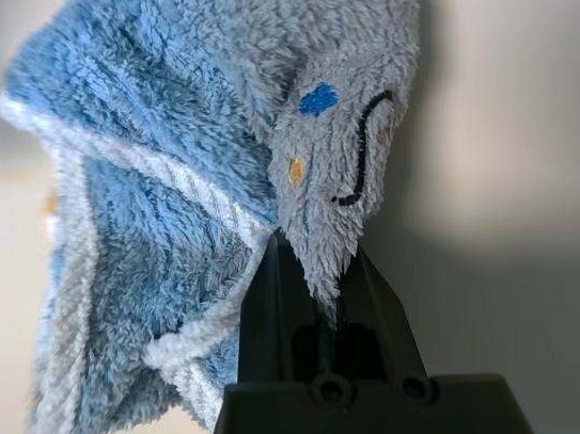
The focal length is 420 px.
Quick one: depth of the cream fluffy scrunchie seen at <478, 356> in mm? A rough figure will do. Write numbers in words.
Not found
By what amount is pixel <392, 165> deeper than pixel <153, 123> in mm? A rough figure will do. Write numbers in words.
Thirty-three millimetres
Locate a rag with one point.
<182, 154>
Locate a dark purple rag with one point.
Can't see any dark purple rag
